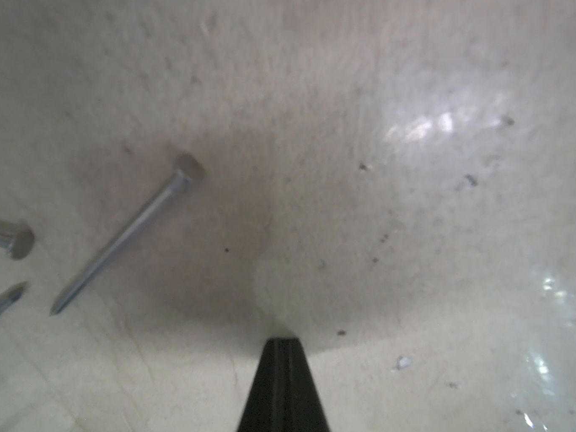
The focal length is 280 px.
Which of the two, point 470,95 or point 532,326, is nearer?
point 470,95

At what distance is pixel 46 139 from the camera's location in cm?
5.9

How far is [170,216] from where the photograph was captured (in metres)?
0.068

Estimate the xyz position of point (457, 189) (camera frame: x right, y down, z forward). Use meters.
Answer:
(0.037, -0.005, 0.062)

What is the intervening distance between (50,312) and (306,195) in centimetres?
8.8

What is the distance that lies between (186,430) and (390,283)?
0.112 metres

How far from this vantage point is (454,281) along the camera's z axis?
0.076 metres

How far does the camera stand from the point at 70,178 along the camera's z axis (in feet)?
0.210

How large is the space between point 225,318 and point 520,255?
0.264 ft

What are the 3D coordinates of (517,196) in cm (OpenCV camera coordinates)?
(5.1, -0.4, 6.2)

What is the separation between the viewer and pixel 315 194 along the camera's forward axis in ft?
0.208

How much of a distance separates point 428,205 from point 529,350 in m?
0.065

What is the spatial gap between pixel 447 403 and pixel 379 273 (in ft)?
0.229

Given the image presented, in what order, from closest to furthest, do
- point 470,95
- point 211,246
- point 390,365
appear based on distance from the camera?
point 470,95, point 211,246, point 390,365

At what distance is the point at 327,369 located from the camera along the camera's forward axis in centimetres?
9.9

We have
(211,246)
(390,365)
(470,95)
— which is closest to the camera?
(470,95)

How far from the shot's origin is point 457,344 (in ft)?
0.294

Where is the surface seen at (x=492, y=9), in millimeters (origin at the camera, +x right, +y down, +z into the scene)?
(34, -32, 44)

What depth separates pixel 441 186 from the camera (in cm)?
6.1

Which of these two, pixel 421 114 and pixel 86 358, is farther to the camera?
pixel 86 358

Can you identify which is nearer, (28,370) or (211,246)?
(211,246)

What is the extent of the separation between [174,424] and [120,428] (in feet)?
0.086

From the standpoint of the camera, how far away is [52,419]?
0.127 metres
